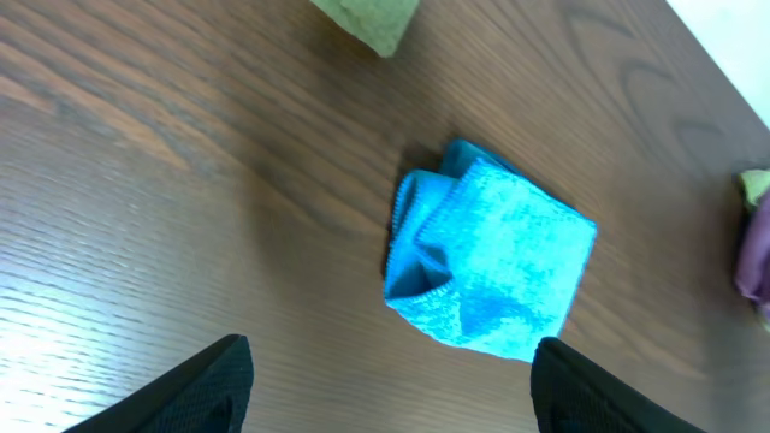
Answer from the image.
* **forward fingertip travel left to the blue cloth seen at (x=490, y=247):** 15 centimeters
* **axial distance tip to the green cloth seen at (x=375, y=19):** 18 centimeters
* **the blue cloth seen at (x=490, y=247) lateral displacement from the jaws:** 7 centimeters to the right
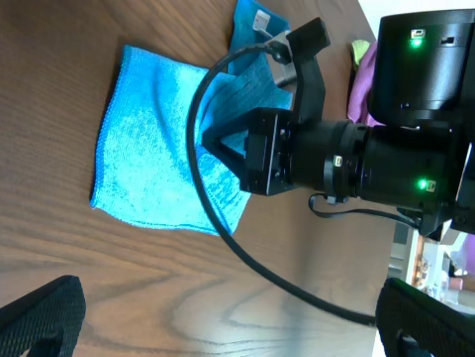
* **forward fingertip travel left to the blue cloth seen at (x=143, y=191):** 18 centimeters
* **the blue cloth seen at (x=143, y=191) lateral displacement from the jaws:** 7 centimeters to the left
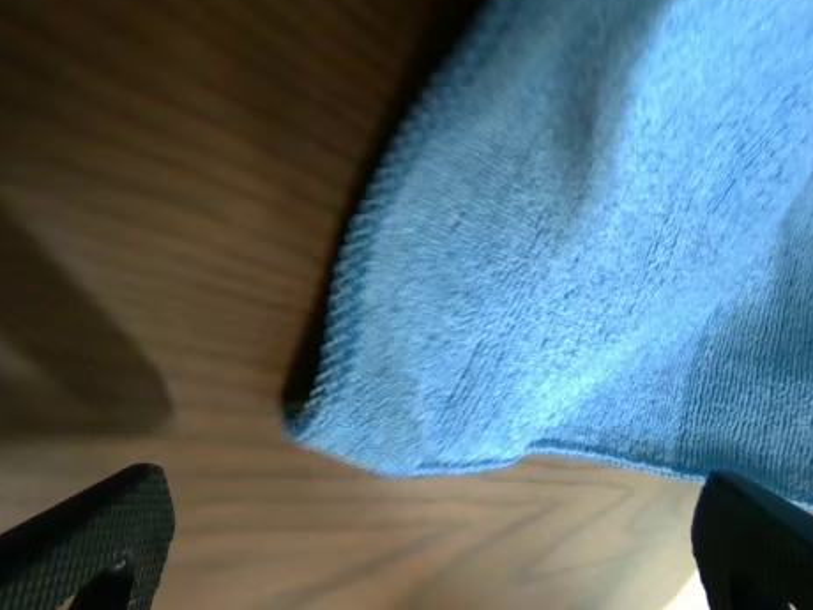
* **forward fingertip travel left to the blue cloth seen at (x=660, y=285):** 10 centimeters
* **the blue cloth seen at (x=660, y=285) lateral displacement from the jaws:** 8 centimeters to the right
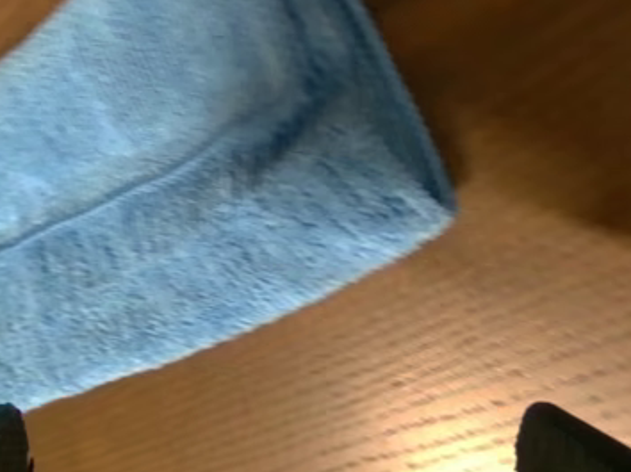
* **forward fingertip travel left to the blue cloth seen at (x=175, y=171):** 9 centimeters
